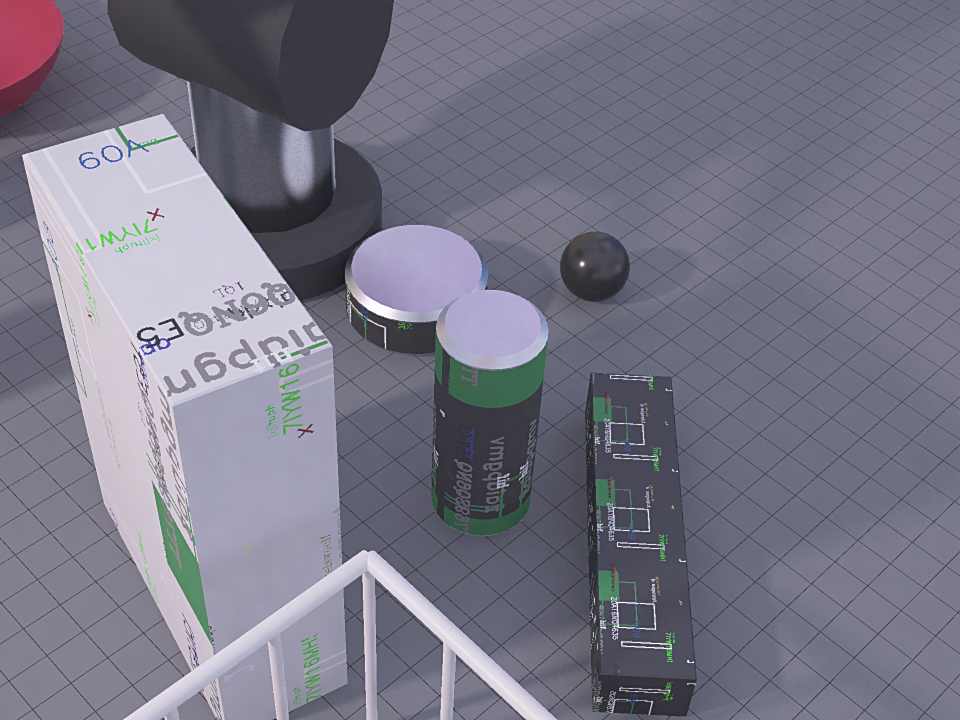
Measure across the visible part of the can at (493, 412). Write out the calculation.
Actual span ~ 5.1 cm
Opposite edges: (434, 409), (538, 416)
Span in pixels = sqrt((538 - 434)**2 + (416 - 409)**2) = 104 px
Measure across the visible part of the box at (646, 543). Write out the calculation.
Actual span ~ 4.8 cm
Opposite edges: (588, 545), (684, 543)
Span in pixels = sqrt((684 - 588)**2 + (545 - 543)**2) = 96 px
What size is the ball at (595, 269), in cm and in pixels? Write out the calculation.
Actual span ~ 4.2 cm
Opposite edges: (595, 231), (595, 301)
Span in pixels = 301 - 231 = 70 px
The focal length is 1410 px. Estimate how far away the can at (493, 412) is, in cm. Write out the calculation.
Distance = focal length * actual span / span in pixels = 1410 * 5.1 / 104 = 69.1 cm
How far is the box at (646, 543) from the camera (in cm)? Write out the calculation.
Distance = focal length * actual span / span in pixels = 1410 * 4.8 / 96 = 70.5 cm
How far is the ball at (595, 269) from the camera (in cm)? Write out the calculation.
Distance = focal length * actual span / span in pixels = 1410 * 4.2 / 70 = 84.6 cm
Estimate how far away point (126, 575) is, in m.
0.716
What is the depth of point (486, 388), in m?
0.657
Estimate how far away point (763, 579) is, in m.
0.731
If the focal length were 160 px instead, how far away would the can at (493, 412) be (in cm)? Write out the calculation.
Distance = focal length * actual span / span in pixels = 160 * 5.1 / 104 = 7.8 cm
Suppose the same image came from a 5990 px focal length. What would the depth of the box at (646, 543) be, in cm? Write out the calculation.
Distance = focal length * actual span / span in pixels = 5990 * 4.8 / 96 = 299.5 cm
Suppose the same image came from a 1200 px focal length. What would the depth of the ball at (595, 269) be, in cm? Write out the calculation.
Distance = focal length * actual span / span in pixels = 1200 * 4.2 / 70 = 72.0 cm
